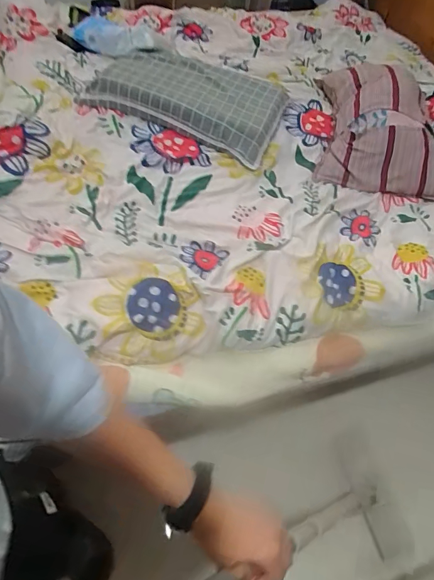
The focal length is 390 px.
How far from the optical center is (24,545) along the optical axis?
723 millimetres

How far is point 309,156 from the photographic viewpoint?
4.422ft

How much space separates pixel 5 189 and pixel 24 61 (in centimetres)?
70.8

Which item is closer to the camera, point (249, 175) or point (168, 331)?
point (168, 331)

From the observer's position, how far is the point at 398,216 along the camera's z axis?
120.7 centimetres

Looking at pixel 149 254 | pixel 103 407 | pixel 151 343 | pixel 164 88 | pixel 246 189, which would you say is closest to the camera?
pixel 103 407

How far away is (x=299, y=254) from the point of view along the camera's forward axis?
107.1 cm

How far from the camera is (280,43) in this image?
173.3 centimetres

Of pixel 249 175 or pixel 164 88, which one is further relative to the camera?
pixel 164 88

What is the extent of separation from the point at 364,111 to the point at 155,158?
0.699m

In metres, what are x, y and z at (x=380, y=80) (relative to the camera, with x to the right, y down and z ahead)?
(0.546, -0.698, 1.249)

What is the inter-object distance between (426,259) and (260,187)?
532 millimetres

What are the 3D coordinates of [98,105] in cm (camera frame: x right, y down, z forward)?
(-41.2, -64.2, 136.3)

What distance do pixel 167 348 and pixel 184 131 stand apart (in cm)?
79.8

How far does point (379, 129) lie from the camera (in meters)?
1.214

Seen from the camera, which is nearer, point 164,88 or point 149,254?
point 149,254

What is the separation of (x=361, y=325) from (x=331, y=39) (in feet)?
4.793

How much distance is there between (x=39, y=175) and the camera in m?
1.122

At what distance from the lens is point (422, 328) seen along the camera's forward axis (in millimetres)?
1044

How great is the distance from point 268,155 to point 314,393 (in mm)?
793

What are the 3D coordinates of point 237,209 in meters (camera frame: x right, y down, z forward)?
(0.060, -0.239, 1.164)

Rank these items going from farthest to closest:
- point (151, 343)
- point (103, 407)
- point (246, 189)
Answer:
point (246, 189) > point (151, 343) > point (103, 407)

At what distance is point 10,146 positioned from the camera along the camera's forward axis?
1156mm
